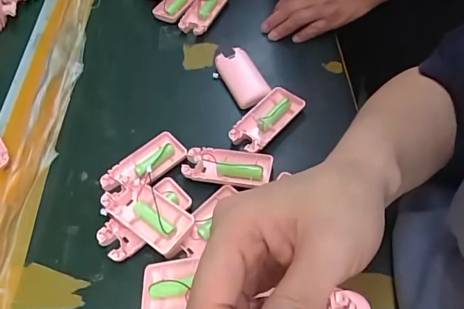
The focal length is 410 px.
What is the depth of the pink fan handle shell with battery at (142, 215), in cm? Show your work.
Opposite edges: (105, 192), (179, 251)
Physical span ~ 9.5 cm
Span in pixels = sqrt((179 - 105)**2 + (251 - 192)**2) = 95 px
Depth = focal length * physical span / span in pixels = 410 * 9.5 / 95 = 41.0 cm
